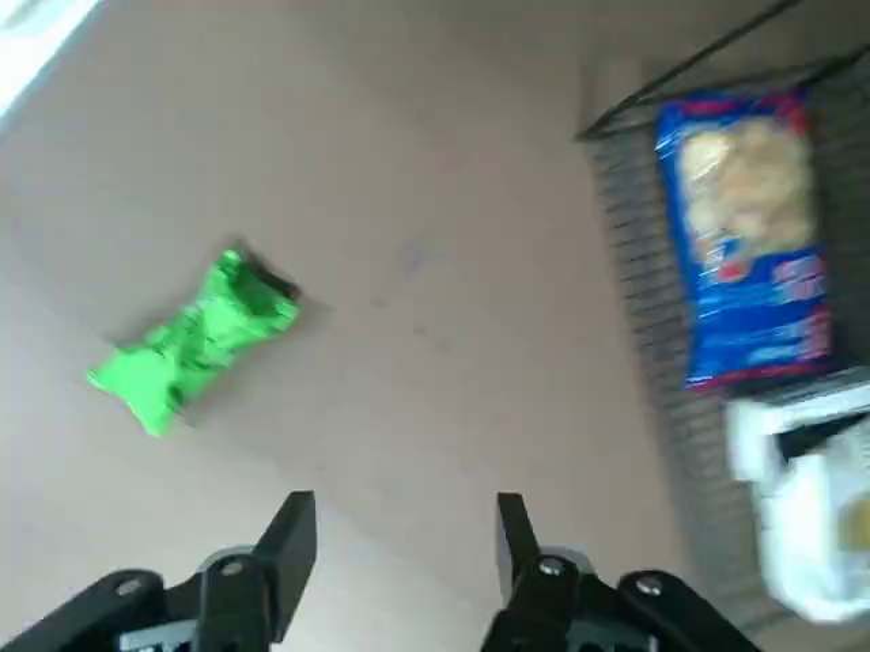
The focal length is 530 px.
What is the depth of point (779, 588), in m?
0.390
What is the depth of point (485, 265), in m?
0.379
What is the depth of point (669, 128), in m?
0.351
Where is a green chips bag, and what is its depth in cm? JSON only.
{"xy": [242, 306], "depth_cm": 32.8}
